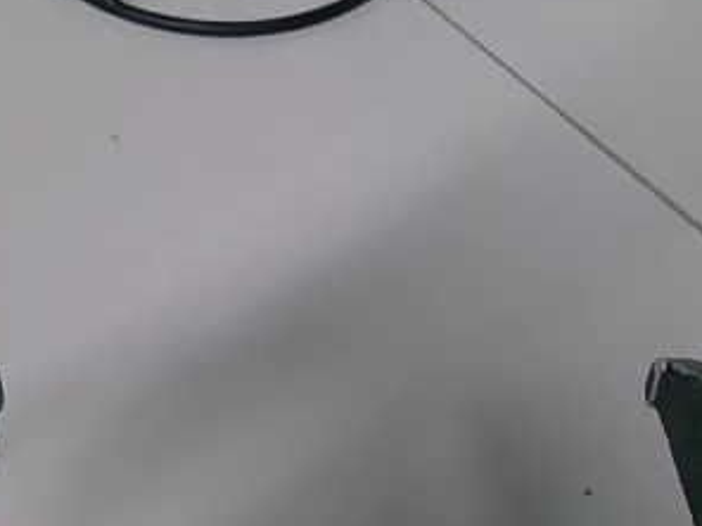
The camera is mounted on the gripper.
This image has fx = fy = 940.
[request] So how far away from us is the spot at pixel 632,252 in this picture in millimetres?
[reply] 236 mm
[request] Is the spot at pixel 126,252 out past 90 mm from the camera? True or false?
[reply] True
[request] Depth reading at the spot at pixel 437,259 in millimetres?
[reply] 223 mm
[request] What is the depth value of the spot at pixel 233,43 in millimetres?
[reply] 252 mm
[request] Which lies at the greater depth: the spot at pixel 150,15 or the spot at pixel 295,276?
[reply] The spot at pixel 150,15
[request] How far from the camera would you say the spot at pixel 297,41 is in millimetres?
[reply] 257 mm
